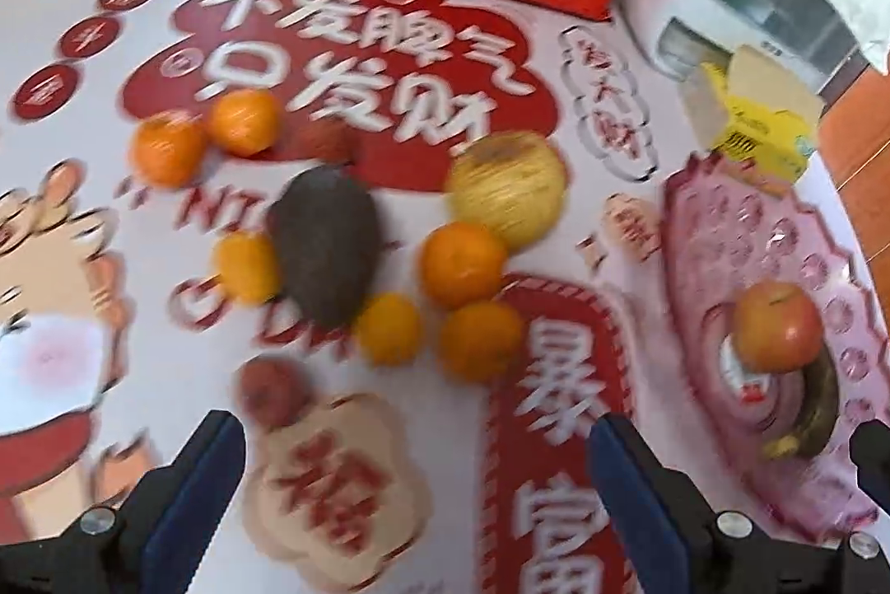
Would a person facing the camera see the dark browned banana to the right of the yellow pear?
no
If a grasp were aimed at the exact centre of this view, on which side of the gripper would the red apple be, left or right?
right
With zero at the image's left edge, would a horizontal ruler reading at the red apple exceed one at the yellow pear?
yes
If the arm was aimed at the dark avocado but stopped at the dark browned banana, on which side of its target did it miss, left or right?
right
